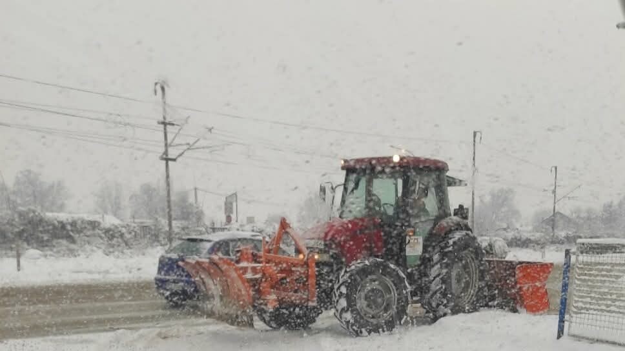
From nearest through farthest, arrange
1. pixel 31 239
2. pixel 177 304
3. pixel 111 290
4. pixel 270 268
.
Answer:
pixel 270 268 < pixel 177 304 < pixel 111 290 < pixel 31 239

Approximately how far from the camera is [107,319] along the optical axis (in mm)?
9398

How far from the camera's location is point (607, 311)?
19.8ft

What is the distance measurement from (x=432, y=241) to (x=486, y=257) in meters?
1.52

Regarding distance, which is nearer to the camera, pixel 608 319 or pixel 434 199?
pixel 608 319

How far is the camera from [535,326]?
713 centimetres

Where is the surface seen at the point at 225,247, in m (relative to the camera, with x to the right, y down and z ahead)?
(-1.68, 1.38, 11.15)

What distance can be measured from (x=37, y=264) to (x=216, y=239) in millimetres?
12680

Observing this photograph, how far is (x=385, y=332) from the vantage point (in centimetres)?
738

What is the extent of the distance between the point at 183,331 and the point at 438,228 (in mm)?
3916

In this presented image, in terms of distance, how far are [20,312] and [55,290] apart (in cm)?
385

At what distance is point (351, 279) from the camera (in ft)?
23.6

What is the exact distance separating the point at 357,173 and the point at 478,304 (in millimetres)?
2722

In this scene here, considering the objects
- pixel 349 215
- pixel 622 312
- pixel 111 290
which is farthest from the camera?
pixel 111 290

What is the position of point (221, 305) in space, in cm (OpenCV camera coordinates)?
(-115, 164, 732)

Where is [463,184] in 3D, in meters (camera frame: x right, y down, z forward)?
(2.47, 0.14, 9.48)

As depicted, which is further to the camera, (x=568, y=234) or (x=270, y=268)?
(x=568, y=234)

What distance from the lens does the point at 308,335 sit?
7719 millimetres

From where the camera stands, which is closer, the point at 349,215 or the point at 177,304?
the point at 349,215

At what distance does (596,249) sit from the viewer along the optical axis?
6.05m

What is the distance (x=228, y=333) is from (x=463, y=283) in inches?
140

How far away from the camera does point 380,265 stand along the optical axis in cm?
739

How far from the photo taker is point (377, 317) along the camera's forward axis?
24.4ft
